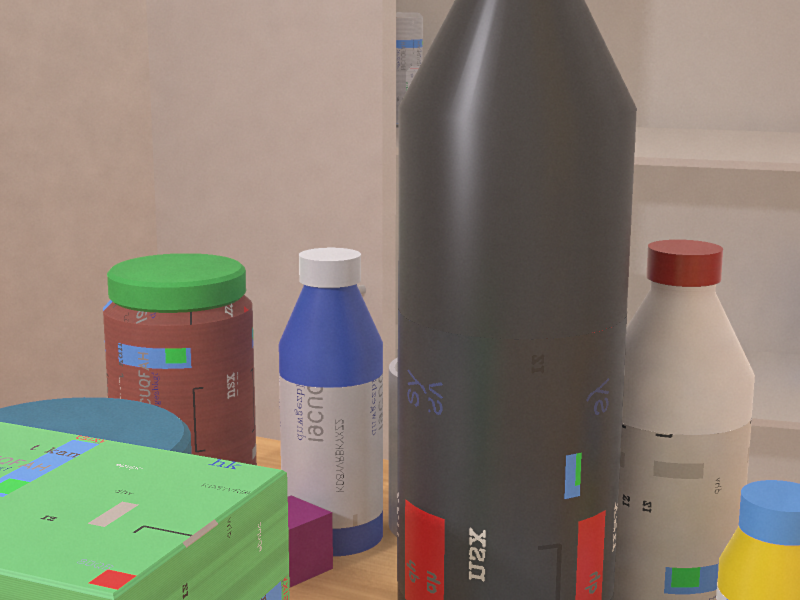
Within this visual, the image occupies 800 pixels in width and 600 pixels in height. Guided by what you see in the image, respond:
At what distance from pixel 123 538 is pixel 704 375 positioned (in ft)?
1.04

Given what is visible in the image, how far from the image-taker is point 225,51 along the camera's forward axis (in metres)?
1.30

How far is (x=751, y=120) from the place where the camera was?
1.55m

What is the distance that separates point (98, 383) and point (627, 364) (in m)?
2.63

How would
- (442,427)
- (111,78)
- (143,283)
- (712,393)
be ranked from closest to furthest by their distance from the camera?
(442,427) < (712,393) < (143,283) < (111,78)

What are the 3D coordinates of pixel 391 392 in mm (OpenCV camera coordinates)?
(-4, 46, 654)

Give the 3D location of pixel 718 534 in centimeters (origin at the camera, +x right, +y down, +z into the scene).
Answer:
(13.0, 9.6, 53.3)

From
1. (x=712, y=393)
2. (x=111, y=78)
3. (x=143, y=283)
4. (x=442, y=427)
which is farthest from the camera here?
(x=111, y=78)

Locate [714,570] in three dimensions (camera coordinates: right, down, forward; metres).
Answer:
(0.129, 0.111, 0.536)

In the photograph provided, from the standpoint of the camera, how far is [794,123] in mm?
1535

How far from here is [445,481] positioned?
485 mm

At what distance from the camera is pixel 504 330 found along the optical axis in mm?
462

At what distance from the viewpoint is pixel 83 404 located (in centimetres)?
42.8

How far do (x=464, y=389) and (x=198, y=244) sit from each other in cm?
97.1

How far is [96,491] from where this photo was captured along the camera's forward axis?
0.28 metres

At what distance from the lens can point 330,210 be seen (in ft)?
3.90

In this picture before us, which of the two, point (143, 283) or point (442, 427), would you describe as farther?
point (143, 283)

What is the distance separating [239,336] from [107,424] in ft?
0.77

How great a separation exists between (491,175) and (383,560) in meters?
0.26

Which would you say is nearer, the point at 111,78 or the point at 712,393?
the point at 712,393

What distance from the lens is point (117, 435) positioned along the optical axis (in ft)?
1.31

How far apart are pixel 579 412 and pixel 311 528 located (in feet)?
0.62

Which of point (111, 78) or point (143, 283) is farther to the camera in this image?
point (111, 78)
